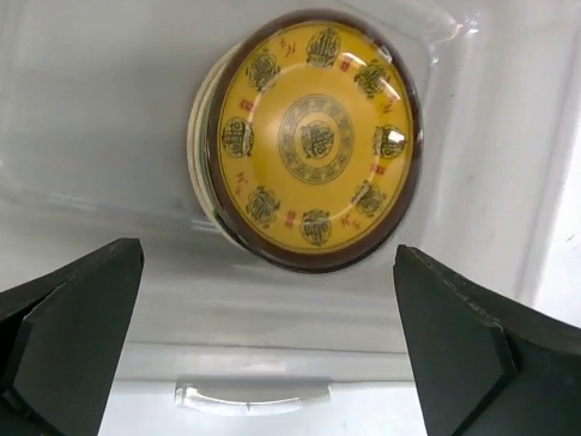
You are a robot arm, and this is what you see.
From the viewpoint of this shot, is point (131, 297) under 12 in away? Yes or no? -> Yes
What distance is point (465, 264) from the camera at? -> Roughly 17.5 in
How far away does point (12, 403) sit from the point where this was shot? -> Roughly 3.2 in
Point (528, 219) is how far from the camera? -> Roughly 19.1 in
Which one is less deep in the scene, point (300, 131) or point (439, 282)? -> Point (439, 282)
